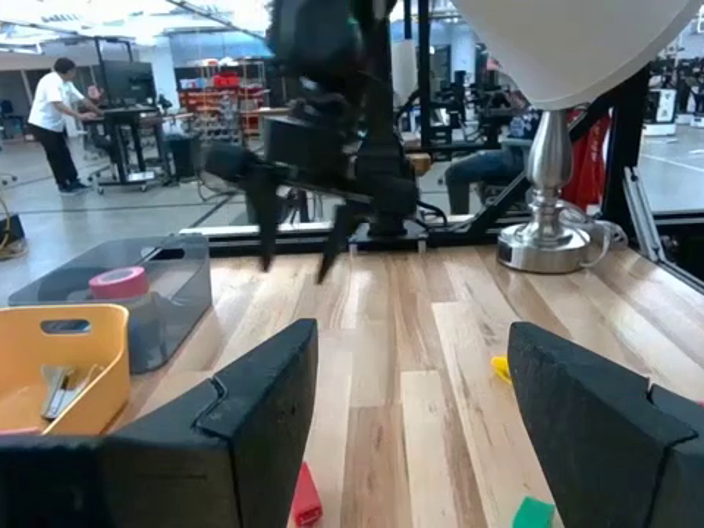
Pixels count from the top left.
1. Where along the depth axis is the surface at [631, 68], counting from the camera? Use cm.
~52.1 centimeters.
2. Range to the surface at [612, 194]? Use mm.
~755 millimeters.
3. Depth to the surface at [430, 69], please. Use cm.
~203.0 centimeters.
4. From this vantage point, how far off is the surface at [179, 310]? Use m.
~0.548 meters.
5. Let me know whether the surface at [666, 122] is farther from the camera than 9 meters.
No.
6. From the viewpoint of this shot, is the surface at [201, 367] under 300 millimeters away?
No.
